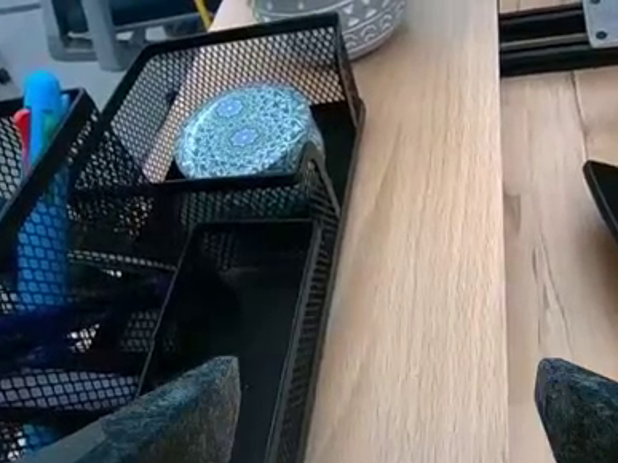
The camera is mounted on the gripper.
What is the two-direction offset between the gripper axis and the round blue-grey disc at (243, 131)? Left: 5.4 cm and up: 4.5 cm.
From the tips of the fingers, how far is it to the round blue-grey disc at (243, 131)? 14.8 cm.
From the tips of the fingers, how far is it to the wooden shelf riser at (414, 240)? 11.9 cm.
